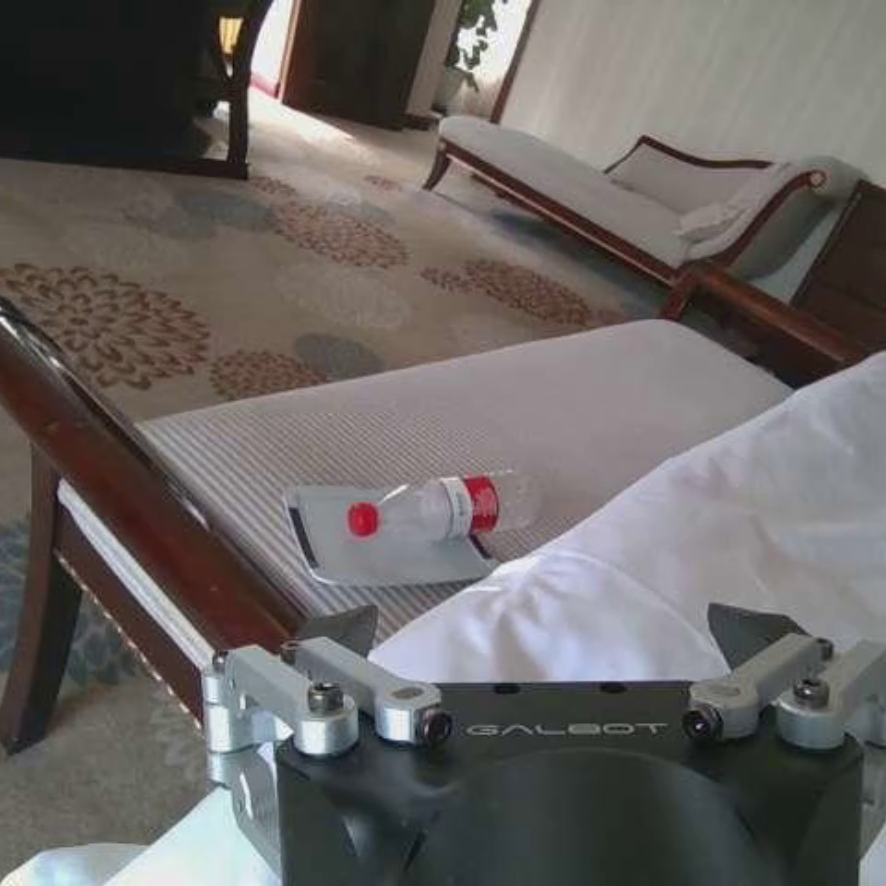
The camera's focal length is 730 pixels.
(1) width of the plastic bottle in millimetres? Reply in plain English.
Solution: Close to 61 millimetres.
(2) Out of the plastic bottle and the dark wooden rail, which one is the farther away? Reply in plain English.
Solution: I'd go with the plastic bottle.
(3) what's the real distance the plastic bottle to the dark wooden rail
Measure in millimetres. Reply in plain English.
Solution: I'd say 313 millimetres.
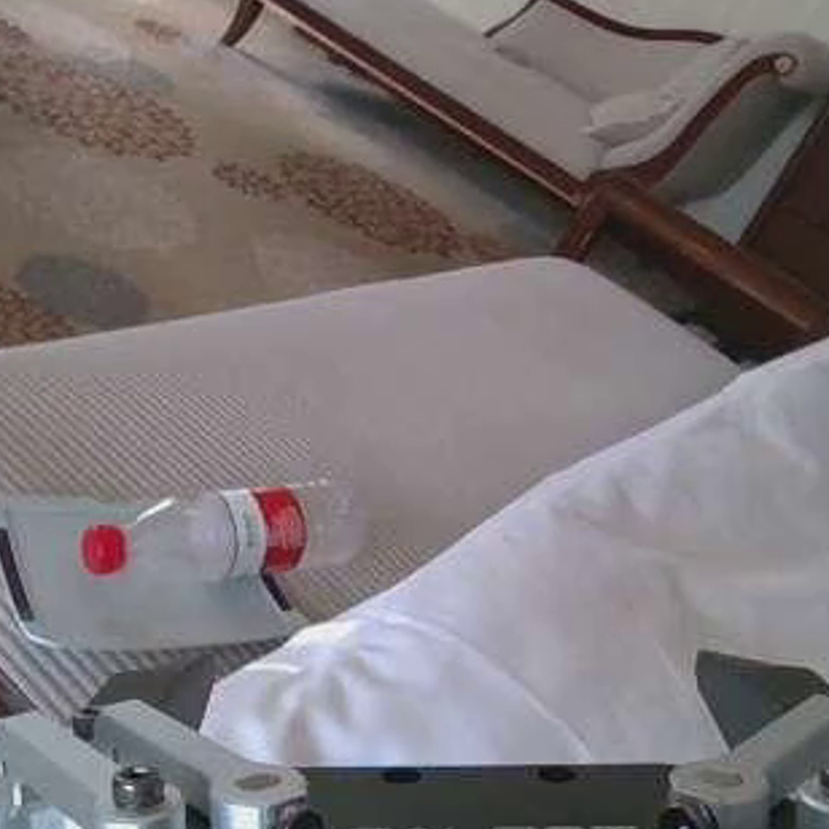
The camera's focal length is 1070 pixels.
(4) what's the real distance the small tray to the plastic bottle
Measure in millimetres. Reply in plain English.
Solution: I'd say 79 millimetres.
